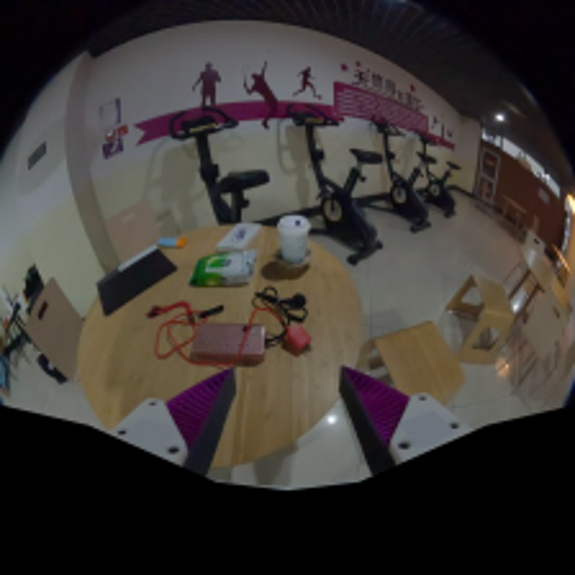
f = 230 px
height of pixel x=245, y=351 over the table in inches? about 1.1in
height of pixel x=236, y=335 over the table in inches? about 1.2in
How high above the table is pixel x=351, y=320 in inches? about 0.0in
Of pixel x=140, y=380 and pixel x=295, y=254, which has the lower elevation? pixel x=140, y=380
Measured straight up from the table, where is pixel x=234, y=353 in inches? about 1.1in
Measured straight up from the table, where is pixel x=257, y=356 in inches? about 0.9in
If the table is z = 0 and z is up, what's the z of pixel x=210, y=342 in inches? about 1.2in
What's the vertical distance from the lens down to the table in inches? about 16.7in
